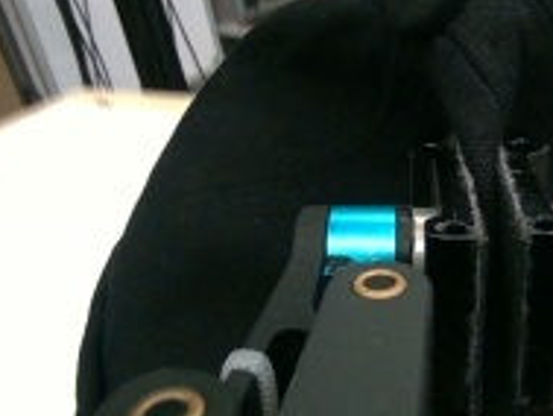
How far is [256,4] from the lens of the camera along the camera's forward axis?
3144 mm

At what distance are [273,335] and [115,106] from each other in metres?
0.694

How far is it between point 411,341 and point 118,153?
574 millimetres

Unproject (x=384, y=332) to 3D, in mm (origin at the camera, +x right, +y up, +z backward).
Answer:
(11, -12, -63)

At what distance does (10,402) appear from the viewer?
0.354 m

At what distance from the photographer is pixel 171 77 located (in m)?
1.654

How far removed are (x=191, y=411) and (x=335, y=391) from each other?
1.3cm

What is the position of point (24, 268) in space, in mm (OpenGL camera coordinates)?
(-163, -38, -467)

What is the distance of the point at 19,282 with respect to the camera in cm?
45.4

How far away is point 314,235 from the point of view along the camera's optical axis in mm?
87

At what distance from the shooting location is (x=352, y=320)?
0.066 m

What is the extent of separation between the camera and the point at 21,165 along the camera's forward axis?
2.091 ft

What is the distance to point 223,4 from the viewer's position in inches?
120.99

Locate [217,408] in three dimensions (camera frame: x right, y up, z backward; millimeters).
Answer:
(-5, -17, -59)

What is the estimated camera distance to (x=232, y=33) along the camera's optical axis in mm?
3118
